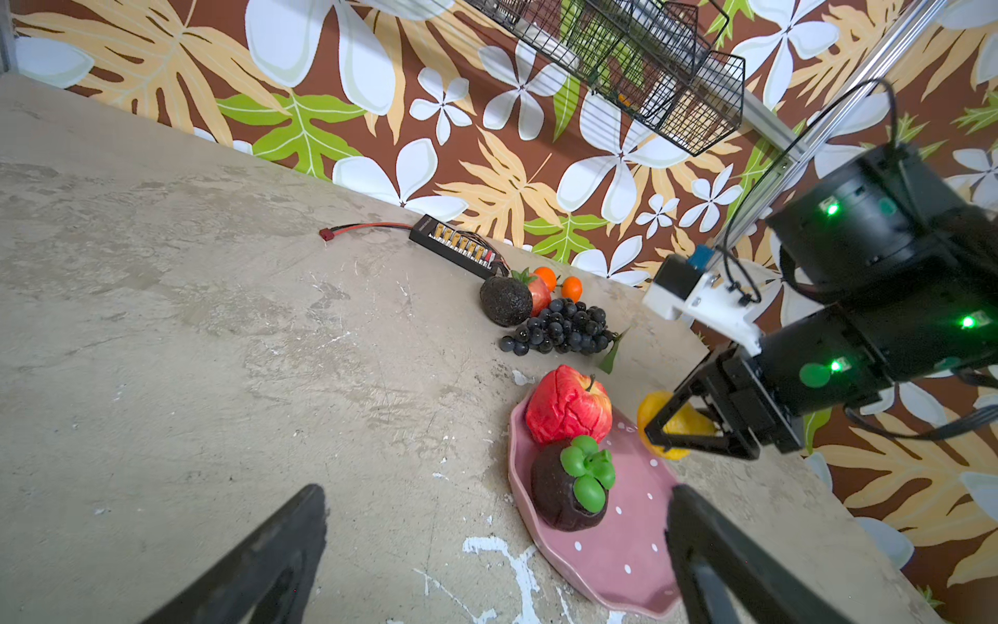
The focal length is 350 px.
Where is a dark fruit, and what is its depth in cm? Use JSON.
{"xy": [504, 295], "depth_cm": 42.8}
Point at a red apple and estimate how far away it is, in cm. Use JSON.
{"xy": [569, 410], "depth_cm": 29.4}
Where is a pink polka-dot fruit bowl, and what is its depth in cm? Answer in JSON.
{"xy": [611, 560], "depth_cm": 27.8}
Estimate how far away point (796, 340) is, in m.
0.242
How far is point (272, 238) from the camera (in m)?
0.379
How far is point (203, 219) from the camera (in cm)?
35.5
